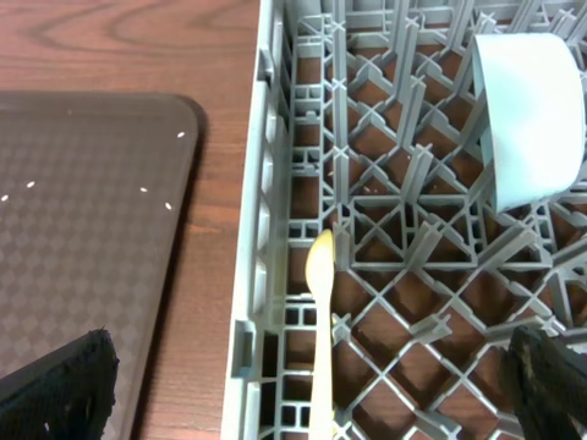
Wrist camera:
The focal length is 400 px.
<question>Tell me how far into the scene the small pale blue cup sits, measured from the camera.</question>
<answer>21.2 cm.</answer>
<question>How far back from the lens is the point at (306, 389)?</question>
<answer>28.0 cm.</answer>
<question>At which pixel can you see a pale yellow spoon, and how far away, in cm?</question>
<answer>(319, 304), 28.0 cm</answer>
